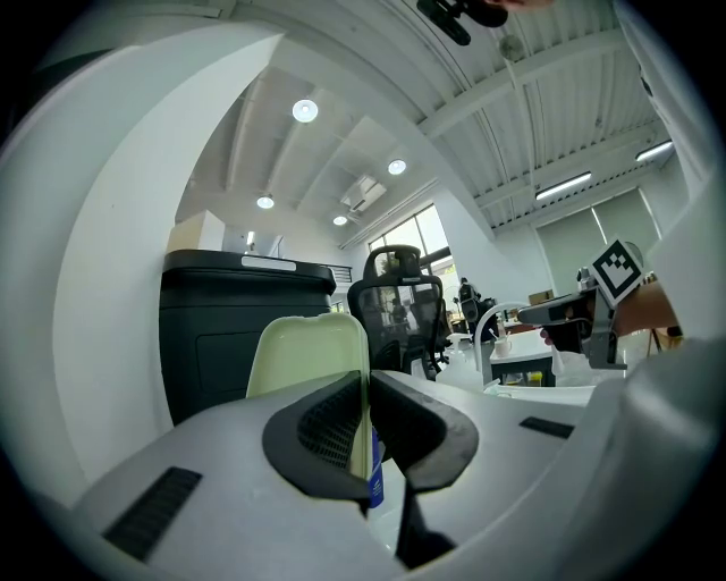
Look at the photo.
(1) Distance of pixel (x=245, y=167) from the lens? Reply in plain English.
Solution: Close to 4.29m.
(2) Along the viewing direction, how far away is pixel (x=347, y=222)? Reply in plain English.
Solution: The camera is 7.91m from pixel (x=347, y=222).
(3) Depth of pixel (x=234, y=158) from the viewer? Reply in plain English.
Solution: 3.68m, roughly.
